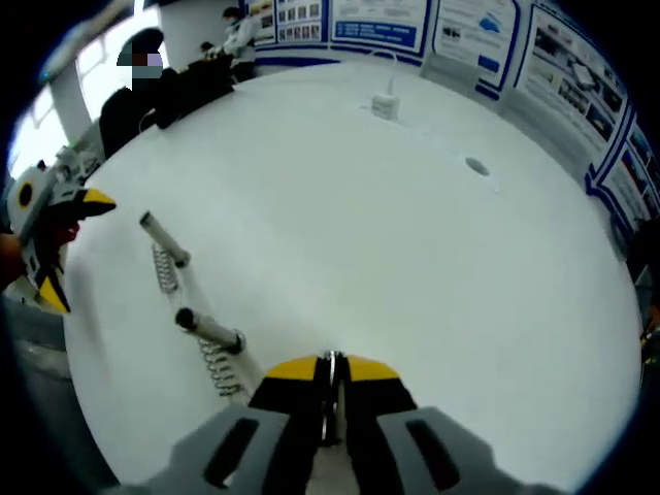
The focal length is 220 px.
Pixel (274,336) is 0.0 cm above the table.
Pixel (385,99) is 3.7 cm above the table.
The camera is 13.6 cm above the table.
